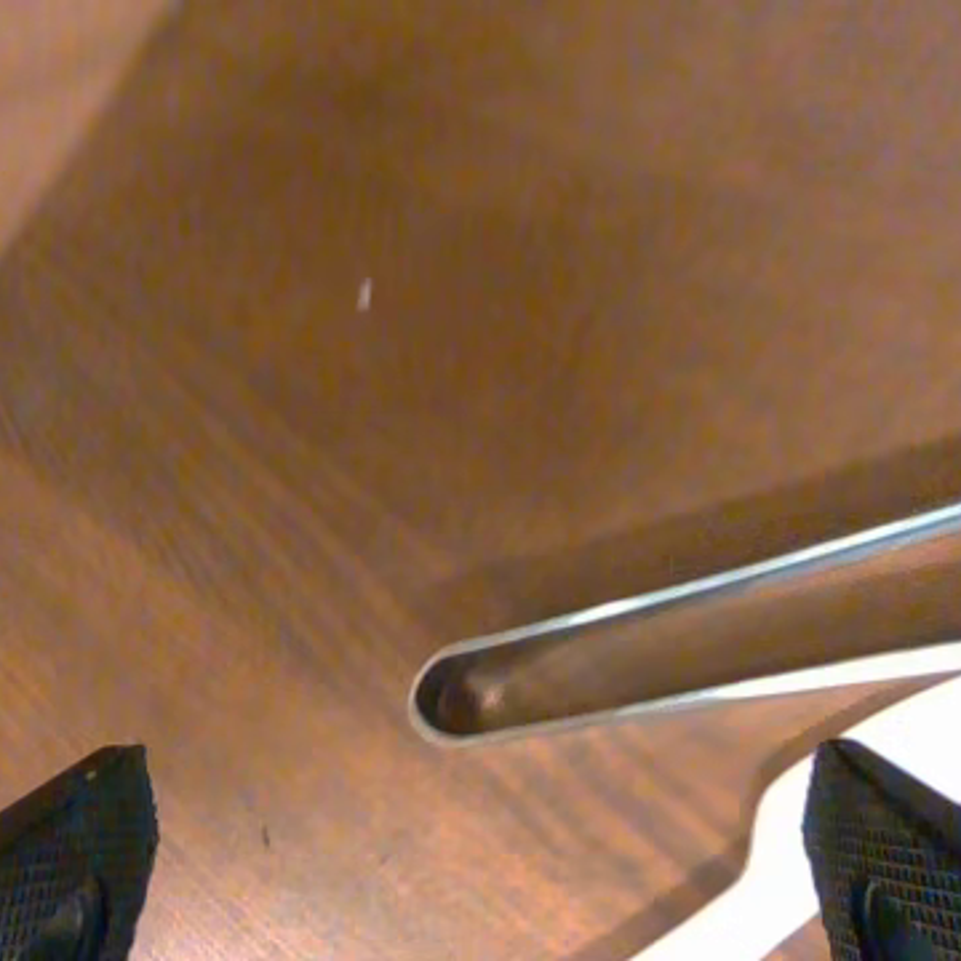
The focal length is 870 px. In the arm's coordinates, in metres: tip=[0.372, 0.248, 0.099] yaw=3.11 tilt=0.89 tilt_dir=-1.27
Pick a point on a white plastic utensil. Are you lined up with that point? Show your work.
White plastic utensil: at (959, 732)
Spot straight below the gripper: (663, 803)
Error right in the image: about 0.061 m
Error up in the image: about 0.014 m
Image right, in the arm's axes = (cos(yaw), sin(yaw)) = (cos(3.11), sin(3.11)) = (-1.000, 0.032)
Image up, in the arm's axes = (-sin(yaw), cos(yaw)) = (-0.032, -1.000)
Move = error right * image right + error up * image up = 0.061 * (-1.000, 0.032) + 0.014 * (-0.032, -1.000) = (-0.061, -0.012) m
Target = tip + move = (0.372, 0.248) + (-0.061, -0.012) = (0.311, 0.236) m
Distance to move = sqrt((-0.061)^2 + (-0.012)^2) = 0.062 m
Lined up (within 0.02 m)? 0.062 >= 0.02, so no
